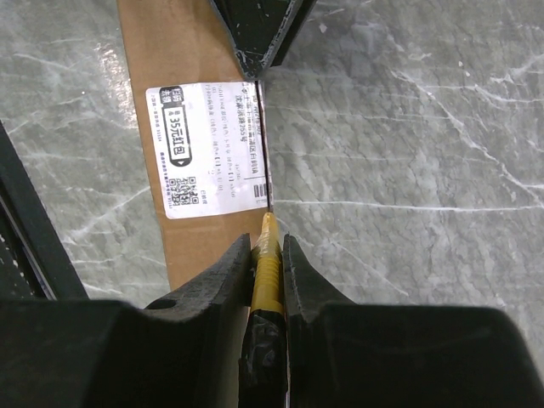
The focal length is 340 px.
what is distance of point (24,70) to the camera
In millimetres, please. 243
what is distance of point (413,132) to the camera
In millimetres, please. 286
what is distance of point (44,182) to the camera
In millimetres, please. 259
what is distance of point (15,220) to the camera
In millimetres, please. 265
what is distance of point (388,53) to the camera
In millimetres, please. 272
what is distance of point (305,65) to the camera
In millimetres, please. 266
